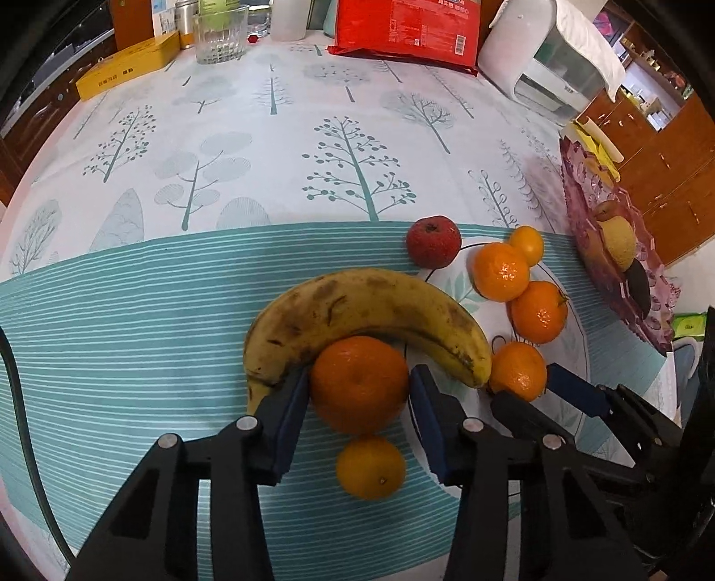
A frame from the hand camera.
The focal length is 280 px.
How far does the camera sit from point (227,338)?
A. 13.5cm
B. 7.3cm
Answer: A. 13.5cm
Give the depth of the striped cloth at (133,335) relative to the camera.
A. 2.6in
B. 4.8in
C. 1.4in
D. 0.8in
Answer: B. 4.8in
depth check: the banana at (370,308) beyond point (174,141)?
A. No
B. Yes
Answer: A. No
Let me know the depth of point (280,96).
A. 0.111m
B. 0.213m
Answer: B. 0.213m
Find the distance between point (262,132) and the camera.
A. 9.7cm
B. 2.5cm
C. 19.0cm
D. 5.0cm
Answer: C. 19.0cm
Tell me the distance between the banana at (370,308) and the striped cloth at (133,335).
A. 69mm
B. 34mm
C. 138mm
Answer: C. 138mm
